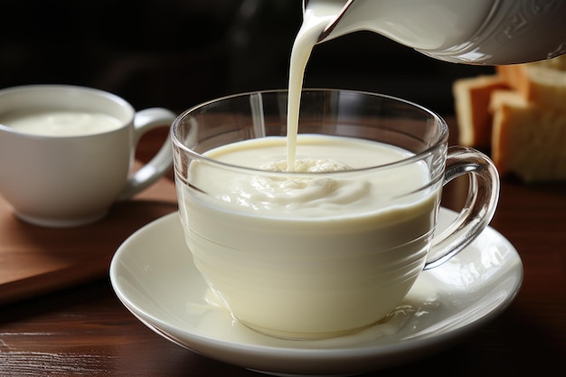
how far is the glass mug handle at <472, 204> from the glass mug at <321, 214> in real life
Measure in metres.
Roughly 0.084m.
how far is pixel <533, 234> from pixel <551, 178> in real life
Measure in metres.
Roughly 0.095m.
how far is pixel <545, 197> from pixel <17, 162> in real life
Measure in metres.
Roughly 0.263m.
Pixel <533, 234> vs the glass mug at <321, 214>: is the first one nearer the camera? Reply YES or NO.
NO
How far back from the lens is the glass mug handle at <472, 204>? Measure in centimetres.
Somewhere near 47.7cm.
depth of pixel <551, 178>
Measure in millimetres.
647mm.
